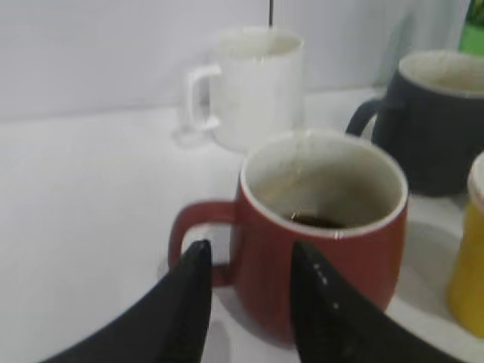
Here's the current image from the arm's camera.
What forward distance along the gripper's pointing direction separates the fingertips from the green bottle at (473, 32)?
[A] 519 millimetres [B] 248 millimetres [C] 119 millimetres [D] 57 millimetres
[B]
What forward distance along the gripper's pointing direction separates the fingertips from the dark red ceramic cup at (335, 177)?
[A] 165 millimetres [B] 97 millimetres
[B]
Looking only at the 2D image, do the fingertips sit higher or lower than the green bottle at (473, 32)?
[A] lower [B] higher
[A]
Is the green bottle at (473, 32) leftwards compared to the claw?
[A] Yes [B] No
[B]
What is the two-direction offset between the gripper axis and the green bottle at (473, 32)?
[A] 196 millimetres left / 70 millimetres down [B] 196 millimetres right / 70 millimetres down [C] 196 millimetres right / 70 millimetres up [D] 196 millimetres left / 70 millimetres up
[C]
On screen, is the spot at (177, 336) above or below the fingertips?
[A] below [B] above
[A]
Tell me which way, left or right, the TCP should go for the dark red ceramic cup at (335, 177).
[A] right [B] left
[A]
